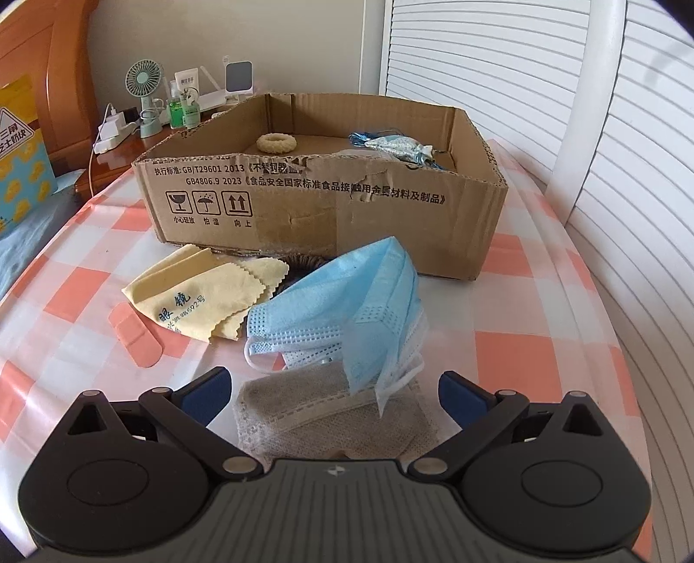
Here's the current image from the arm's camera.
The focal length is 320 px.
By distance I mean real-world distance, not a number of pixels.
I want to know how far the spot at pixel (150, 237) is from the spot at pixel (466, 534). approx. 30.2 cm
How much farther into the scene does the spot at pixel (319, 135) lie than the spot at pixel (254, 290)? approx. 19.8 cm
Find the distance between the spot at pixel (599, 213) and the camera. approx. 26.5 cm
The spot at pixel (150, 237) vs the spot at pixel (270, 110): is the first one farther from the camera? no
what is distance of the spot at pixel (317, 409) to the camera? approx. 12.0 cm
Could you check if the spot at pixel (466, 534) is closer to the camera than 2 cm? no
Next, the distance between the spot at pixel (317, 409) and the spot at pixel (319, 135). approx. 37.2 cm
